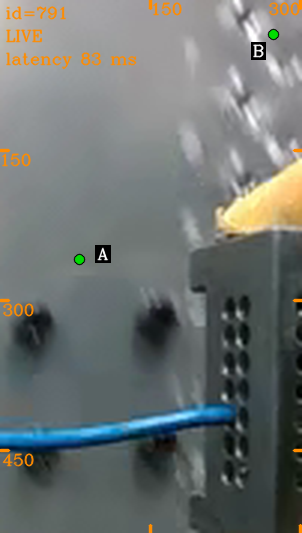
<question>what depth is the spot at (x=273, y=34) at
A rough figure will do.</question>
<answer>Looks like 236 mm.</answer>
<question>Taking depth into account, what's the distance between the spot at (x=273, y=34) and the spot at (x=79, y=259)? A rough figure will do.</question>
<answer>Around 75 mm.</answer>
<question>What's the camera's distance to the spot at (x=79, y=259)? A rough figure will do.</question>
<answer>The camera is 216 mm from the spot at (x=79, y=259).</answer>
